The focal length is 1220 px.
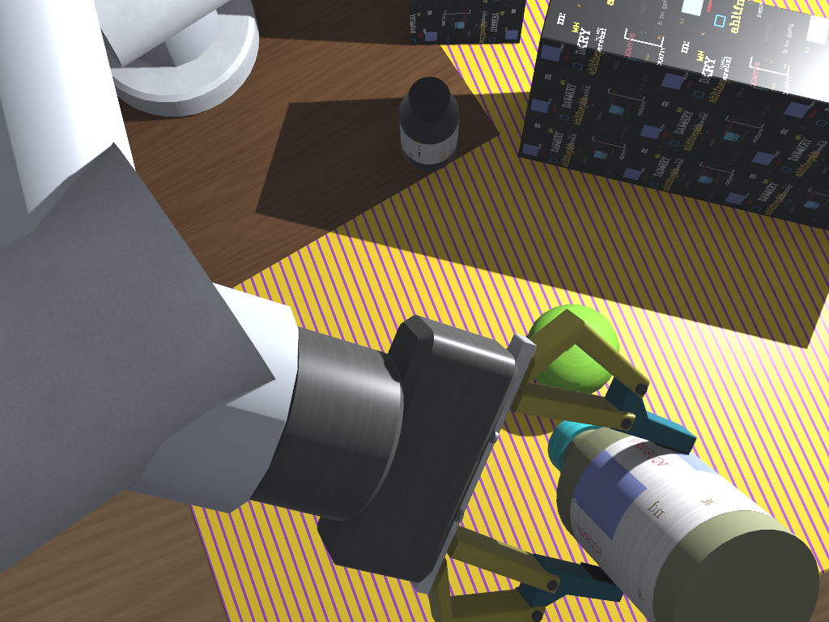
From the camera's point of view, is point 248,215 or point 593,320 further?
point 248,215

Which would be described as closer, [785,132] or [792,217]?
[785,132]

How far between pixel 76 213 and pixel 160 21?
514 mm

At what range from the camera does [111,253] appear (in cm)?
36.8

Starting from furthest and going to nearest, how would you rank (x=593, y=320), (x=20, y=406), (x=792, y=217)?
(x=792, y=217) → (x=593, y=320) → (x=20, y=406)

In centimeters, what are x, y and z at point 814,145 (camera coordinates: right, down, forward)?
(26.7, -11.1, 81.4)

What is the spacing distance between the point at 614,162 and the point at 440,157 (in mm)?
132

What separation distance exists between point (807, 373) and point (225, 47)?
510 millimetres

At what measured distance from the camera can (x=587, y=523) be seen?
0.500 metres

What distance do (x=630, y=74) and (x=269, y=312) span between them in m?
0.438

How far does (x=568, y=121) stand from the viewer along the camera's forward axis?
2.874 feet

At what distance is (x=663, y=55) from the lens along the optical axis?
0.766m

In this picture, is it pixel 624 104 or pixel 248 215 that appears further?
pixel 248 215

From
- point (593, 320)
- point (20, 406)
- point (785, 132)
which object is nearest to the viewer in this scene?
point (20, 406)

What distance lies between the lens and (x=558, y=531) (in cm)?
88.4

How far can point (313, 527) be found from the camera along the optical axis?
0.886m

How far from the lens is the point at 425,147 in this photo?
0.912 m

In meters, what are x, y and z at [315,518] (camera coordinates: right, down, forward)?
(-0.072, 0.151, 0.888)

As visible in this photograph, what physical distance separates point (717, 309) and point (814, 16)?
24.2cm

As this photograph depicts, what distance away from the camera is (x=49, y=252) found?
0.368m

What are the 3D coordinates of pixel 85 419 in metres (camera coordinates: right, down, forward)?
(-0.100, 0.033, 0.368)

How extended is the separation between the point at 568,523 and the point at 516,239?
447mm

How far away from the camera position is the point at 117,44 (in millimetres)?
846
